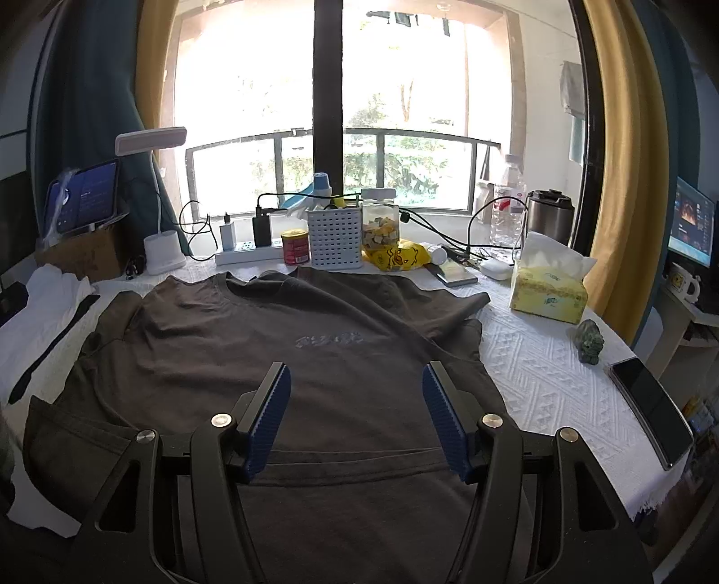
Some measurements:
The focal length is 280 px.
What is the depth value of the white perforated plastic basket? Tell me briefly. Around 48.8 centimeters.
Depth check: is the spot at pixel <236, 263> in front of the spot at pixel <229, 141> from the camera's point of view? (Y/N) Y.
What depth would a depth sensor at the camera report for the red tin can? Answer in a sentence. The camera is 52.3 centimeters from the red tin can.
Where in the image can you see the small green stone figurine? <589, 340>
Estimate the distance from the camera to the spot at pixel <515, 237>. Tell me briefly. Close to 50.0 centimeters.
